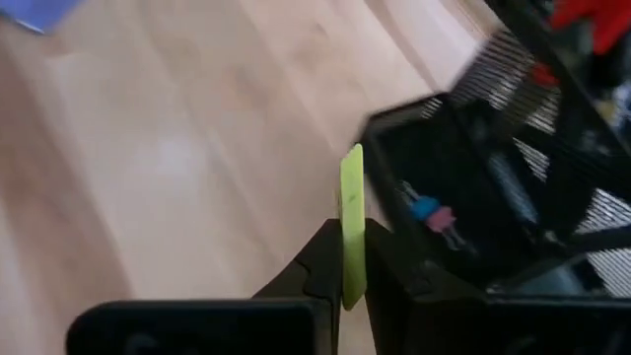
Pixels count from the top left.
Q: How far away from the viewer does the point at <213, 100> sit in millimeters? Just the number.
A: 206
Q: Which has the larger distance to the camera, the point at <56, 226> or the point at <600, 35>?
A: point at <56, 226>
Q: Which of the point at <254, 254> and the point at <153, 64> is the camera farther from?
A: point at <153, 64>
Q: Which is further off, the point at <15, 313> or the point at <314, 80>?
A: point at <314, 80>
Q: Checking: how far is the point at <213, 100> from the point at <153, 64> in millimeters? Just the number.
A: 49
